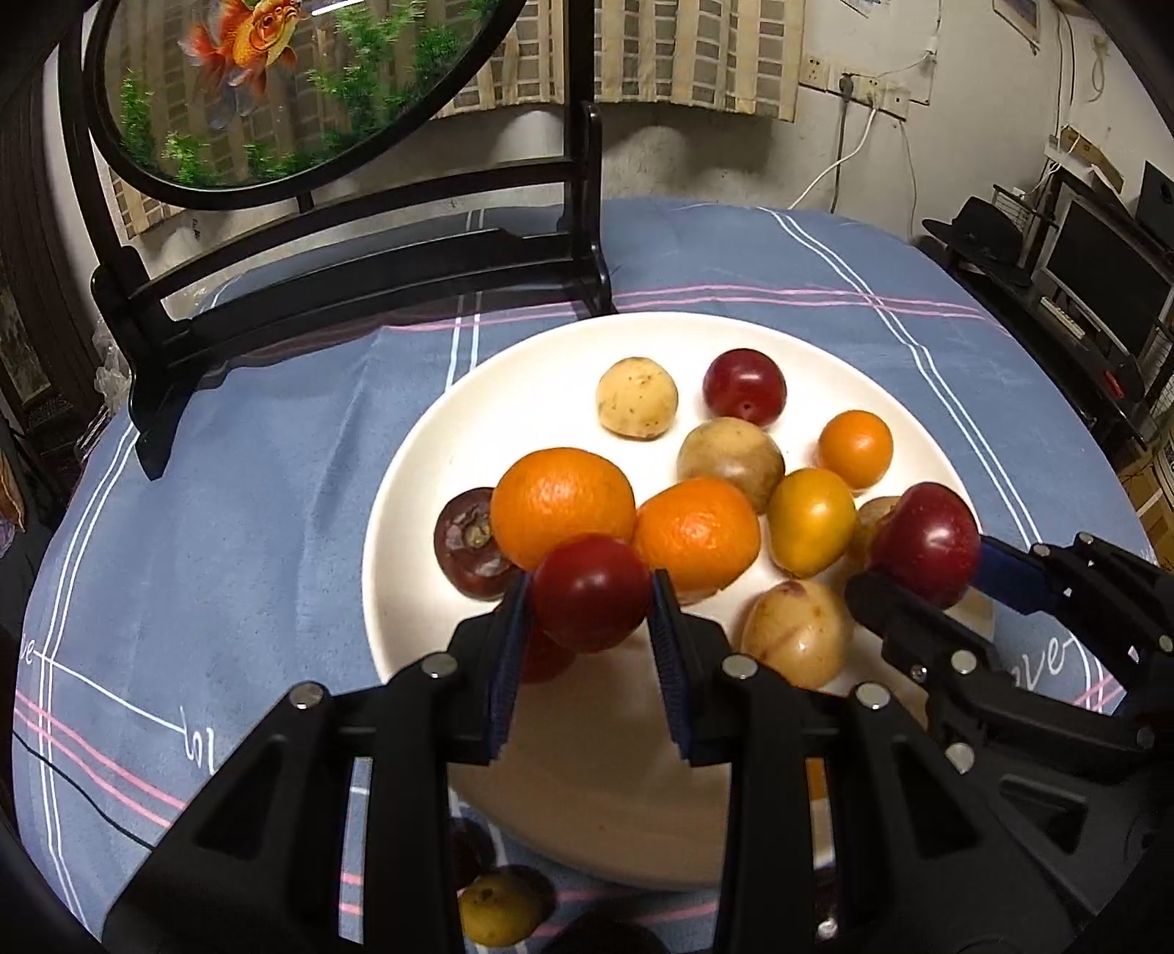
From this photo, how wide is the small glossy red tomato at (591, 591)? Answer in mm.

31

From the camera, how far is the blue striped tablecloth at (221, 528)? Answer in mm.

178

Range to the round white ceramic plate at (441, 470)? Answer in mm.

184

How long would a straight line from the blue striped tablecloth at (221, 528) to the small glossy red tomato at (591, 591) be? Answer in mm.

207

